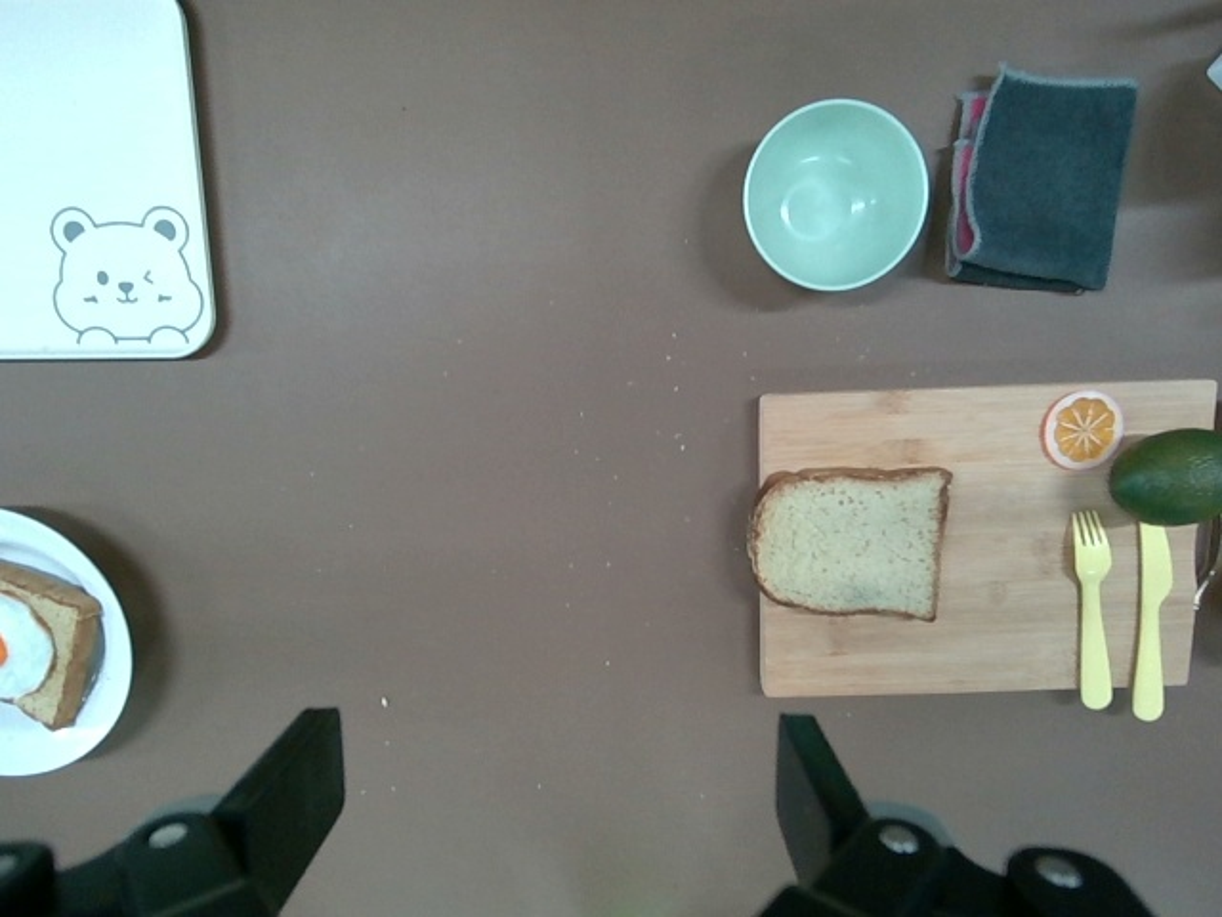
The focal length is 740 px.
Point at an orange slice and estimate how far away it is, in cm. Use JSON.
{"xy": [1083, 425], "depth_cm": 53.2}
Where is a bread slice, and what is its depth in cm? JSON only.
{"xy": [846, 539], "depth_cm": 53.9}
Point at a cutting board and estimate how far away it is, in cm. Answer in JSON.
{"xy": [1003, 635], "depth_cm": 56.6}
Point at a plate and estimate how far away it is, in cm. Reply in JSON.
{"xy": [31, 749], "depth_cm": 60.8}
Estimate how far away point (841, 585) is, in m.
0.545
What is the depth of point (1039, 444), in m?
0.540
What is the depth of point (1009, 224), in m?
0.501
